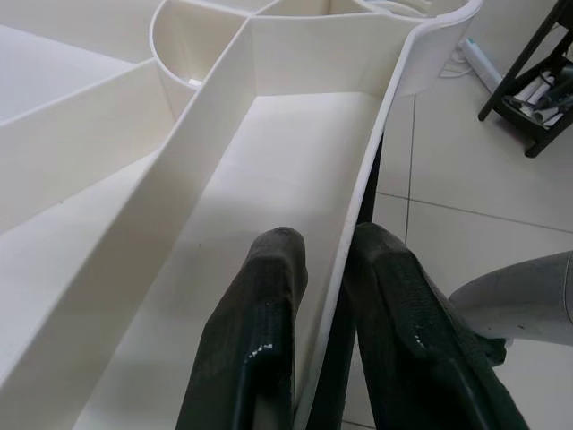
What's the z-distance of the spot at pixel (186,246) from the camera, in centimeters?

approximately 13.6 centimeters

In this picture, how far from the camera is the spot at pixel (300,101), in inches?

approximately 6.9 inches

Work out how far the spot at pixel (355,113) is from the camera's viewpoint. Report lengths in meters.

approximately 0.165 meters

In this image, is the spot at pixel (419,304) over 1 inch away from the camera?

yes

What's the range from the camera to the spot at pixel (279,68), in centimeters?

approximately 16.8 centimeters

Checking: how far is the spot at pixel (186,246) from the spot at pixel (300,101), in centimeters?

approximately 8.8 centimeters

